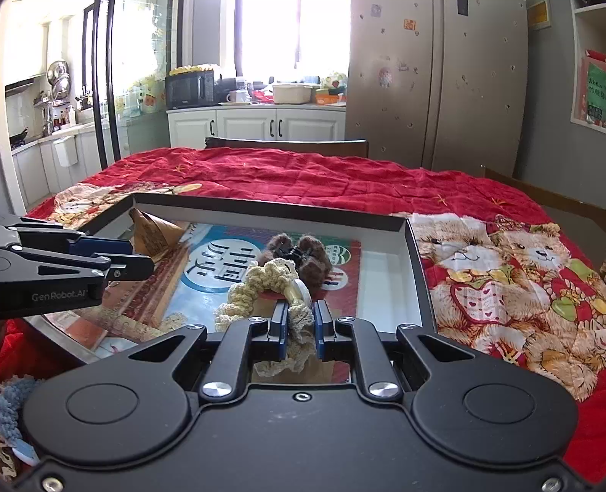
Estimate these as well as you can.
depth diff the steel fridge at (437, 81) - the cream crocheted scrunchie at (261, 284) ... 882 mm
the shallow black-rimmed tray at (412, 265) distance from viewpoint ... 211 mm
distance between the spot at (244, 13) and the steel fridge at (437, 81) ... 1737 mm
shallower of the spot at (455, 173) and the spot at (244, 13) ... the spot at (455, 173)
farther from camera (the spot at (196, 350) vs the spot at (507, 160)) ... the spot at (507, 160)
the spot at (100, 349) depth value ... 150 mm
depth to the spot at (339, 29) ... 1638 mm
